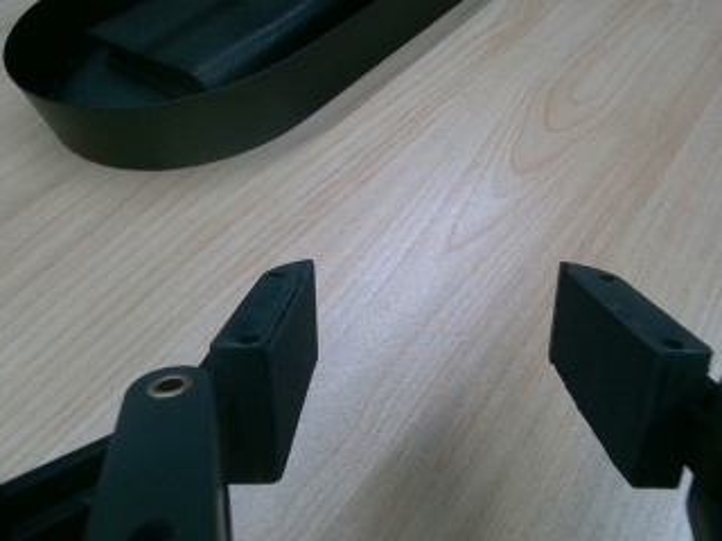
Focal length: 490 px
1. At what distance from the camera does point (398,249) appear? Give it in m. No need to be exact.
~0.17m.
2. At what distance from the camera does point (251,222) appear? Give it in m. No need to be exact.
~0.19m.
3. At what distance from the camera does the tray at (170,125) appear? Give it in m. No need to be exact.
~0.19m.
4. At what distance from the camera does point (280,219) appear? Give it in m. No need to be exact.
~0.19m.
5. At what distance from the camera does point (526,197) appear? Give it in m. No need to be exact.
~0.18m.
